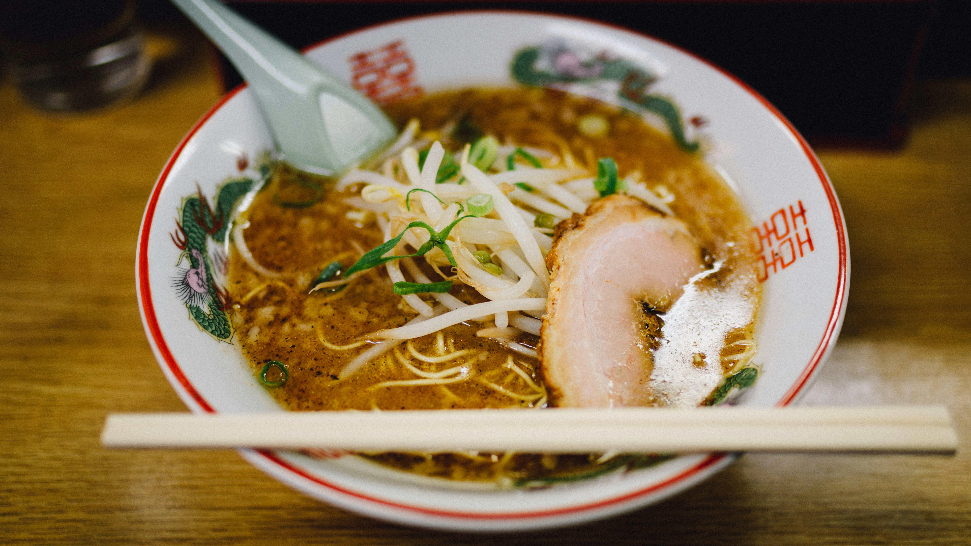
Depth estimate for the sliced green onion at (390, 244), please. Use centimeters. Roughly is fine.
21 cm
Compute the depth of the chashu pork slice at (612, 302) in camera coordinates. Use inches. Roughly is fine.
8 in
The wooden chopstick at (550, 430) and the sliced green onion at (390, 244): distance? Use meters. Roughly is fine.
0.08 m
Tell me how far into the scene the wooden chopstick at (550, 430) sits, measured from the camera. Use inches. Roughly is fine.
6 in
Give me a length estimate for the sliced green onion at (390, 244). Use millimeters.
43 mm
